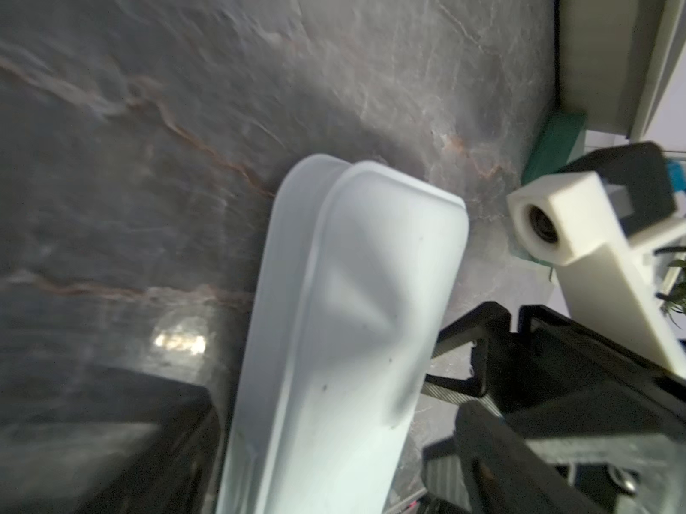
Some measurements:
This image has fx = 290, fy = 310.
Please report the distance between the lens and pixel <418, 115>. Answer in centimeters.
13.0
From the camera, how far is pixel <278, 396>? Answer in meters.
0.082
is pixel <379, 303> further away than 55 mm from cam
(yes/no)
yes
